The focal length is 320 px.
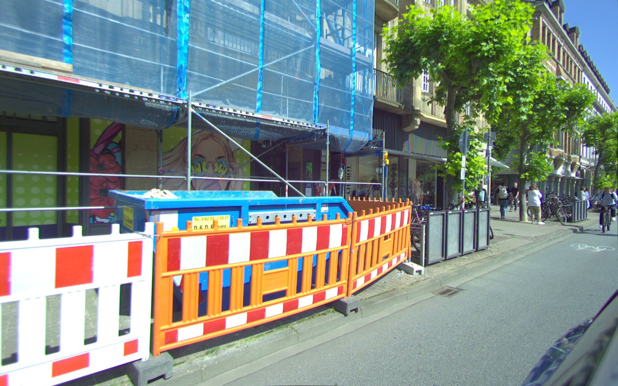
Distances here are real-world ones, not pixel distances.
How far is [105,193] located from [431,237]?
21.2ft

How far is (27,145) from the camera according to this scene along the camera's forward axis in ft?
20.3

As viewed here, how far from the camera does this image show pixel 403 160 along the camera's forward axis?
1318 centimetres

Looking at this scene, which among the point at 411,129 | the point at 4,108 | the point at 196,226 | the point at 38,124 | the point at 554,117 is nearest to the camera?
the point at 196,226

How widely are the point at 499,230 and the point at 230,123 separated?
969 cm

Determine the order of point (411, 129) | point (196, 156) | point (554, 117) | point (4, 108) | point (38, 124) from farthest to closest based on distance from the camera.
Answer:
point (554, 117) → point (411, 129) → point (196, 156) → point (38, 124) → point (4, 108)

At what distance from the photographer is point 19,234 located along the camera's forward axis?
6135 mm

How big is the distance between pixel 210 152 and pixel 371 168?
7.27 metres

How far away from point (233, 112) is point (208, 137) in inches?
104

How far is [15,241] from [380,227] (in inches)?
268

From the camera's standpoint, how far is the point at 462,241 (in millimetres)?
6700

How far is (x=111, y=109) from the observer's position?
189 inches

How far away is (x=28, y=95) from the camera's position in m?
4.22

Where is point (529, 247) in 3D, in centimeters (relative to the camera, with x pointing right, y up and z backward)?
(579, -145, -823)

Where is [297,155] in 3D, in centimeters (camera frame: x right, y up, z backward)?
(-23, 100, -993)

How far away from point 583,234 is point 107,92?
1453cm

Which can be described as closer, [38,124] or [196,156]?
[38,124]

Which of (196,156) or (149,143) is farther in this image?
(196,156)

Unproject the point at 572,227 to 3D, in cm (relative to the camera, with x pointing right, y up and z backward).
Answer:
(1044, -142, -1246)

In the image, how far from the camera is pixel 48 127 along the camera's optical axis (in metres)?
6.33

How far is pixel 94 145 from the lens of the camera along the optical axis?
252 inches

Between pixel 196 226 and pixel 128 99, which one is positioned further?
pixel 128 99

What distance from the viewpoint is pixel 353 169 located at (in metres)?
12.5
